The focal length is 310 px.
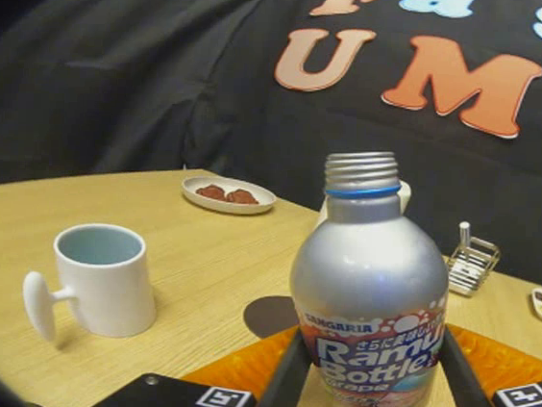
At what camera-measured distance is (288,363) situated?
0.355 feet

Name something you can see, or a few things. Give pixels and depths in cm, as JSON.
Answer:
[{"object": "cup", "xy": [102, 279], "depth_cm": 18.1}, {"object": "bottle", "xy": [369, 285], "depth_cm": 9.4}]

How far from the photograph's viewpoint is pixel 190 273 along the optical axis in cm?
36.5

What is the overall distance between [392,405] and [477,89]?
764 millimetres

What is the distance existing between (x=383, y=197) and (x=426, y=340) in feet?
0.22

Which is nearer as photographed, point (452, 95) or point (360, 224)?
point (360, 224)

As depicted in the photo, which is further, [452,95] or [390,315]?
[452,95]

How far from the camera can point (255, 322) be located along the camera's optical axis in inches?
11.69

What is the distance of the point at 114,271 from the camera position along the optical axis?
0.606ft

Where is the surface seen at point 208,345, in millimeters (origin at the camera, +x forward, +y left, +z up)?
(250, 64, -139)

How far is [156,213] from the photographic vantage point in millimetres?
511

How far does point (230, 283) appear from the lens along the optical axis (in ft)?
1.20

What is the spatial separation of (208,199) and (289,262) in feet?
0.70

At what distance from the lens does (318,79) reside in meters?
0.81

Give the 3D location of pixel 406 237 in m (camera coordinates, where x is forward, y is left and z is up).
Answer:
(0.102, -0.047, -0.013)

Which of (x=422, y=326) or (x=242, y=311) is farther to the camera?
(x=242, y=311)

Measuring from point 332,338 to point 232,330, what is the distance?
20.3 centimetres

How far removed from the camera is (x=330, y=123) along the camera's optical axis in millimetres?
815
